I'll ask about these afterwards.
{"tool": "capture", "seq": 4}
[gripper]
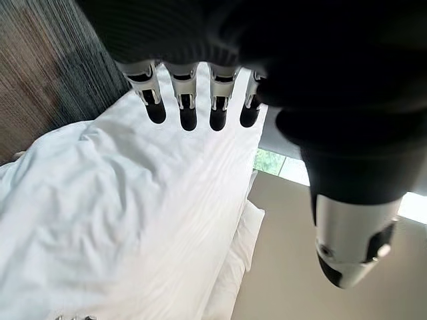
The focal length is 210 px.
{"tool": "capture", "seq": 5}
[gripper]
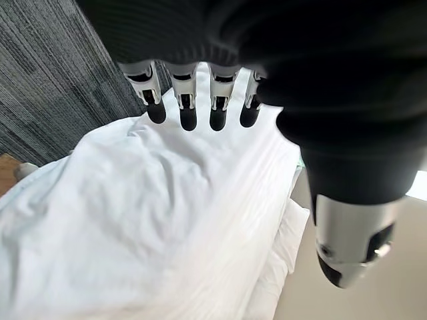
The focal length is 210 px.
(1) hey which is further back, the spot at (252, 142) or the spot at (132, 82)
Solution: That's the spot at (252, 142).
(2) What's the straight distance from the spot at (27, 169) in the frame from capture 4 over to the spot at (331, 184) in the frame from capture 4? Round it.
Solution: I'd say 36 cm.
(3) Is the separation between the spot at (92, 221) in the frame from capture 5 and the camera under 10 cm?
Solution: no
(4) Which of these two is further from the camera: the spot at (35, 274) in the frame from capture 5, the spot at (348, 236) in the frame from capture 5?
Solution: It's the spot at (35, 274) in the frame from capture 5.
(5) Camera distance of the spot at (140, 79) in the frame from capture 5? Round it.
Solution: The camera is 12 cm from the spot at (140, 79) in the frame from capture 5.
